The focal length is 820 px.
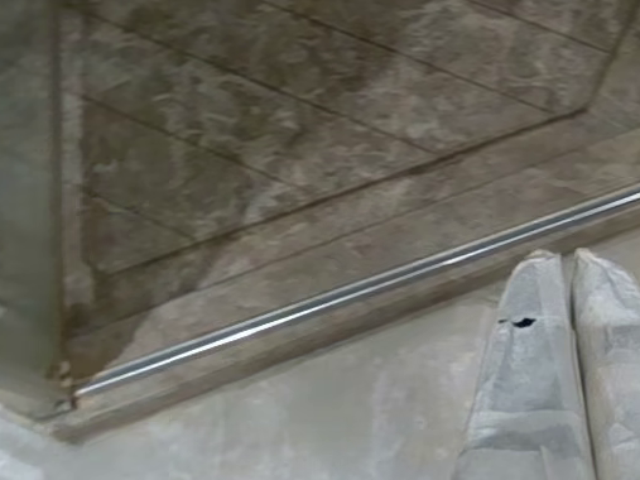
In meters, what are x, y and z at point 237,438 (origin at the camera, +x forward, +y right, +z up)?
(0.698, -0.064, -0.163)

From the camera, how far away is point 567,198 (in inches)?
26.77

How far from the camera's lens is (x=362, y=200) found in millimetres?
733

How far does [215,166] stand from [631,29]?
39.5 centimetres

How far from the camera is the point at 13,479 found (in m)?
0.729

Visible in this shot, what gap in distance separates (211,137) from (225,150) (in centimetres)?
2.0

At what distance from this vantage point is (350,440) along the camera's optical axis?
2.224ft

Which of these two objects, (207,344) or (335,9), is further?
(335,9)

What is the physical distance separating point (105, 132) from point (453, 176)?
0.316m

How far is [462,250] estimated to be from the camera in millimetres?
680

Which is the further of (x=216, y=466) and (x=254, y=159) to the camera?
(x=254, y=159)

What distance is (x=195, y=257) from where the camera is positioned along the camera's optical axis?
2.475 ft

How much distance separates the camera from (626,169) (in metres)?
0.678

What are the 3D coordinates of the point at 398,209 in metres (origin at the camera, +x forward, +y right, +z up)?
(0.724, 0.069, 0.025)

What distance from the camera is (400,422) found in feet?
2.214

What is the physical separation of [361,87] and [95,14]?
268 mm

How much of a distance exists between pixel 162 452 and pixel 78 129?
1.004 feet

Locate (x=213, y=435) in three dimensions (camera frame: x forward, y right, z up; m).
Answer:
(0.703, -0.083, -0.161)

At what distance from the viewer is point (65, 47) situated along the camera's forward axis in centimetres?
85.9

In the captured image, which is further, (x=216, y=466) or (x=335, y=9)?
(x=335, y=9)

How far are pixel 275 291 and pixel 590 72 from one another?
0.338m
